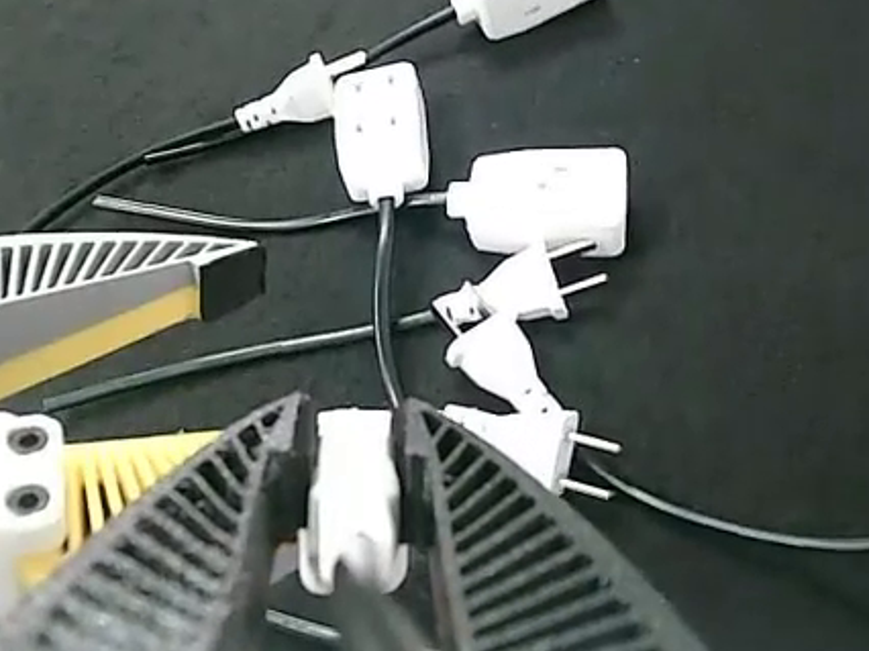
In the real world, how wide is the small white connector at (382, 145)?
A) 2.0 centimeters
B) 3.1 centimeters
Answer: B
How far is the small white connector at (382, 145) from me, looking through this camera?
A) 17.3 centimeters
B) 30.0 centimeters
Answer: B
